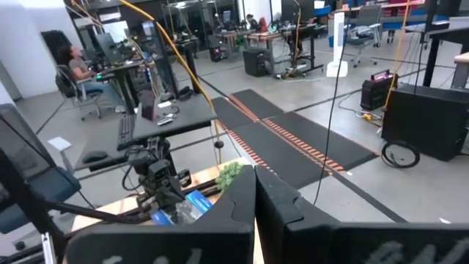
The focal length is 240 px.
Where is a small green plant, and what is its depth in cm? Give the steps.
Position in the image: (231, 169)
Edge pixels: (217, 187), (237, 162)
Apparent size = sqrt((237 - 217)^2 + (187 - 162)^2) = 32 px
Physical size: about 11.4 cm
Depth = focal length * physical size / apparent size = 240 * 11.4 / 32 = 85.5 cm
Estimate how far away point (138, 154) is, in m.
0.727
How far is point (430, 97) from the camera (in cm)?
196.9
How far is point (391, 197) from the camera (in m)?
1.810
